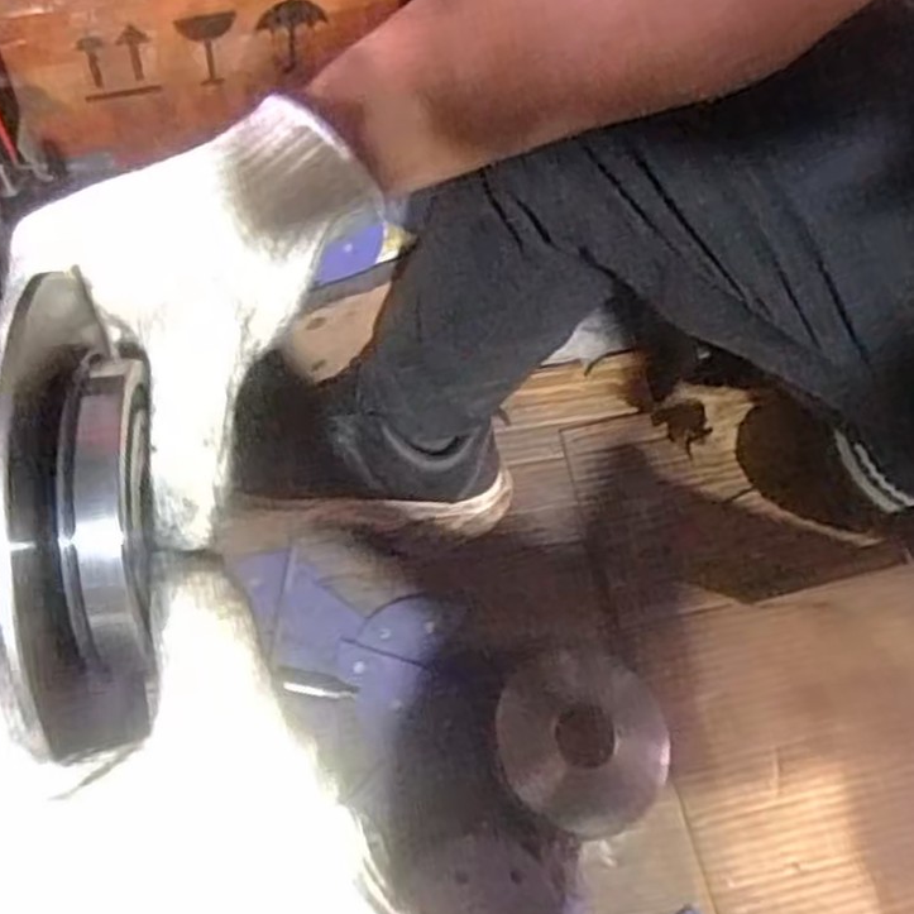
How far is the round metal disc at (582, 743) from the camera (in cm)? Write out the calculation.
Opposite edges: (582, 648), (582, 840)
True size ≈ 14.6 cm
Size in the image = 840 - 648 = 192 px
Focal length ≈ 970 px
Distance = focal length · true size / size in the image = 970 · 14.6 / 192 = 73.8 cm
